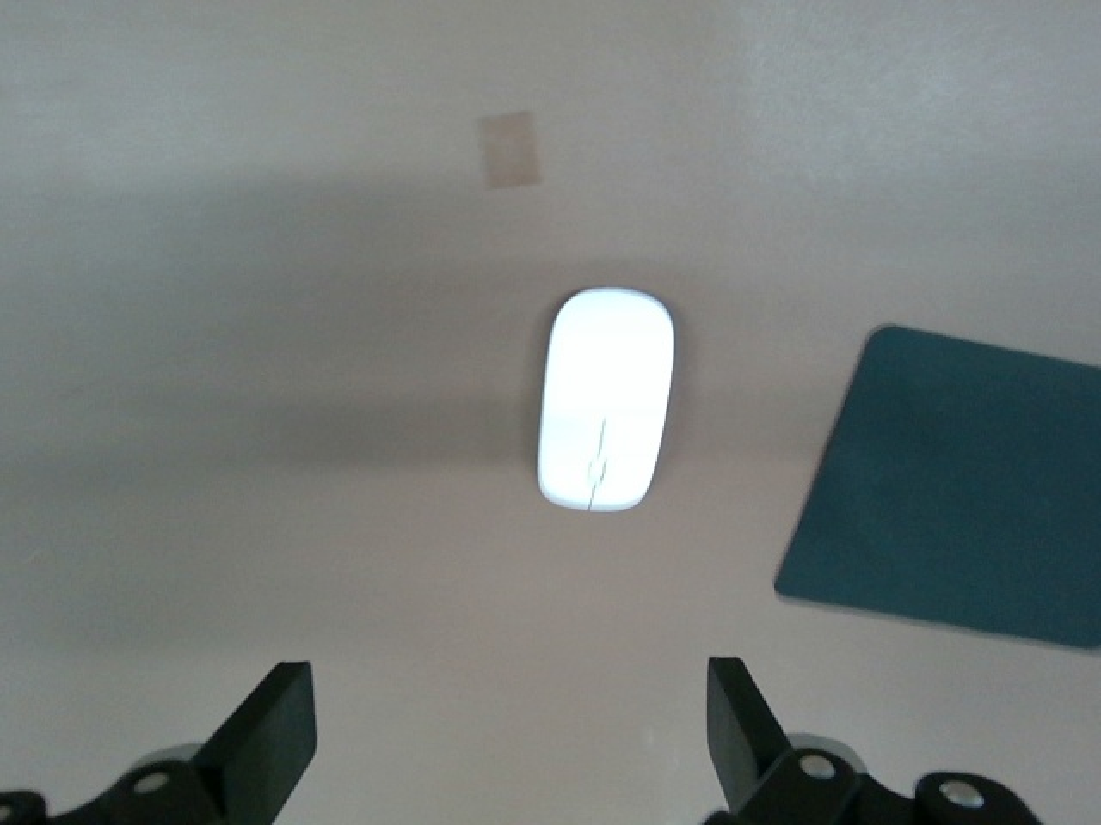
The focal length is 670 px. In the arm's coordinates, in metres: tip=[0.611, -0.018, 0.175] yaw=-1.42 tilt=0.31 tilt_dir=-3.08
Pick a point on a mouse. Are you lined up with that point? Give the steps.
Mouse: pixel (609, 351)
Spot straight below the gripper: (542, 414)
Offset right in the picture ≈ 0.032 m
Offset up in the picture ≈ 0.031 m
Picture right, in the arm's axes = (cos(yaw), sin(yaw)) = (cos(-1.42), sin(-1.42)) = (0.150, -0.989)
Picture up, in the arm's axes = (-sin(yaw), cos(yaw)) = (0.989, 0.150)
Move = offset right × picture right + offset up × picture up = 0.032 × (0.150, -0.989) + 0.031 × (0.989, 0.150) = (0.035, -0.027) m
Goal = tip + move = (0.611, -0.018) + (0.035, -0.027) = (0.646, -0.045) m
Length of the move = √(0.035² + (-0.027)²) = 0.044 m
Lined up (within 0.02 m)? 0.044 ≥ 0.02, so no
